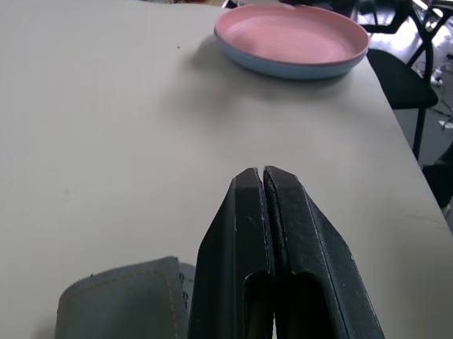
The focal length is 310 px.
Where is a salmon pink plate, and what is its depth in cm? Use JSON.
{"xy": [276, 39], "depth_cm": 41.1}
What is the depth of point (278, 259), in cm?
6.2
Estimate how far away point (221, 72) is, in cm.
34.7
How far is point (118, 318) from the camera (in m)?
0.120
